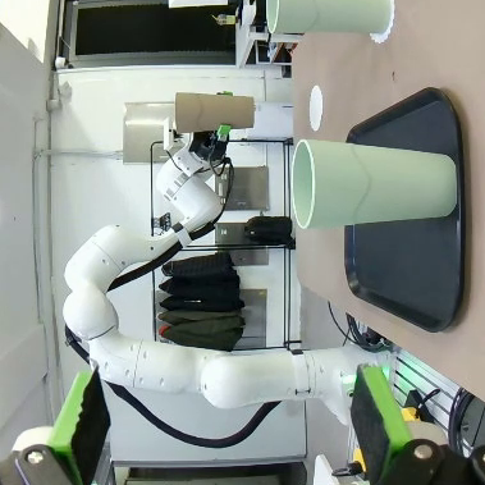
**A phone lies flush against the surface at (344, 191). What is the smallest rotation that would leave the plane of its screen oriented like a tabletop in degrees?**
85°

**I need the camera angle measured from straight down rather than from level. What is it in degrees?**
84°

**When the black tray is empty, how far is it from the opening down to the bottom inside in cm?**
1.1 centimetres

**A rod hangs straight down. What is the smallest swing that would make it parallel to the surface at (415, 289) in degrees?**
90°

